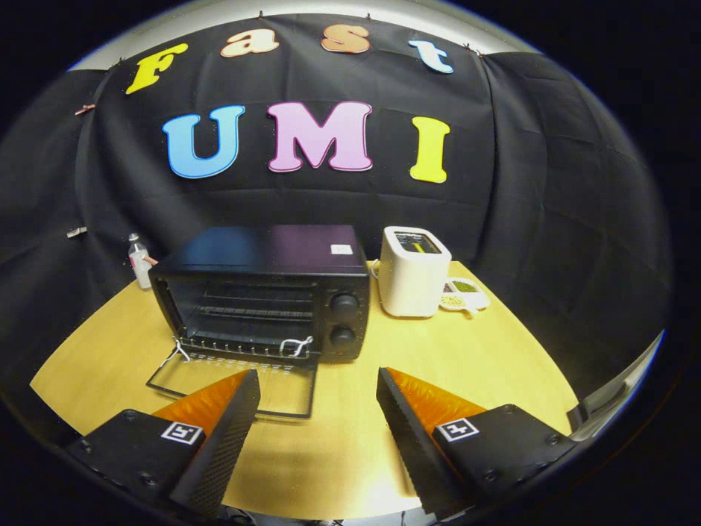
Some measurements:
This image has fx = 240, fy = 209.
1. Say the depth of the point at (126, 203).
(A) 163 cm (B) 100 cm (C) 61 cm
(C)
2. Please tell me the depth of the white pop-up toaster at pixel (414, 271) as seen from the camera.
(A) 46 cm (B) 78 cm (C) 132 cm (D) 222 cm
(A)
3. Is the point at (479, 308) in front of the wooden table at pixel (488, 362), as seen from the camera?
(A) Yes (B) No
(B)
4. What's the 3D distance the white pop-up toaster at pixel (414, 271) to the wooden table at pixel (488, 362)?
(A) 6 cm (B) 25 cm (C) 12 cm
(B)
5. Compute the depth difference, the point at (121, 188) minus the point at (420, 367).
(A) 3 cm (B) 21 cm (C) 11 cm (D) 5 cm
(B)
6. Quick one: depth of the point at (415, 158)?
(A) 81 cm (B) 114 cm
(A)
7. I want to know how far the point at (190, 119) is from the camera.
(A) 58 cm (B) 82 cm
(A)
